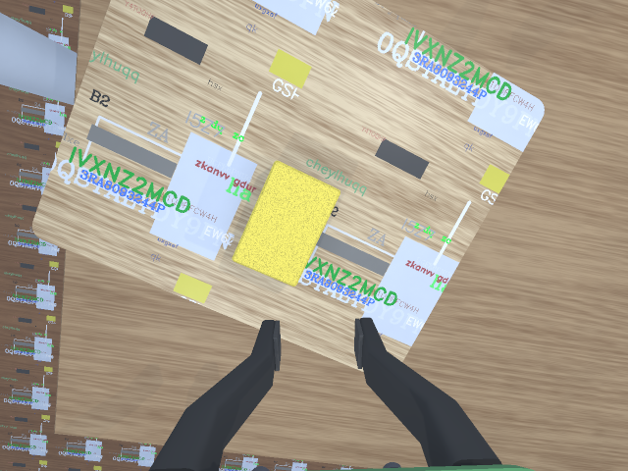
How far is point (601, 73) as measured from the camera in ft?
1.15

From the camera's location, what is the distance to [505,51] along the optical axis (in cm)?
34.1

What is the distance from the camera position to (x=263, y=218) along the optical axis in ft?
1.05

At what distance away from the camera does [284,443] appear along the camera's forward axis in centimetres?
41.3

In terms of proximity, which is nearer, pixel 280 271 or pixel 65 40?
pixel 280 271

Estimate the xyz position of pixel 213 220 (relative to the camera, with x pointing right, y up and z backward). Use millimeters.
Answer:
(-105, 16, -354)

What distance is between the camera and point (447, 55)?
337 mm

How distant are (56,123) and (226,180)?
1109mm

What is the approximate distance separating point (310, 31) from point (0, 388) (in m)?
1.69

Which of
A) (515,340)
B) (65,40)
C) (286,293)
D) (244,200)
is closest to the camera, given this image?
(244,200)

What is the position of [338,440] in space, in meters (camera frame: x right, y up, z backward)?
(0.030, -0.252, -0.417)

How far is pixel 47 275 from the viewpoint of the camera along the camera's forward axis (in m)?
1.20

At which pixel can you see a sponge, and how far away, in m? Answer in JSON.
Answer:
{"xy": [286, 224], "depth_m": 0.322}

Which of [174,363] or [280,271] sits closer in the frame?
[280,271]

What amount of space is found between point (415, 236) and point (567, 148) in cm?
18.7

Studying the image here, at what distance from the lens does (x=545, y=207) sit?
14.80 inches

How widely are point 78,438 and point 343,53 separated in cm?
169.1

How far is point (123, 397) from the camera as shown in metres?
0.39
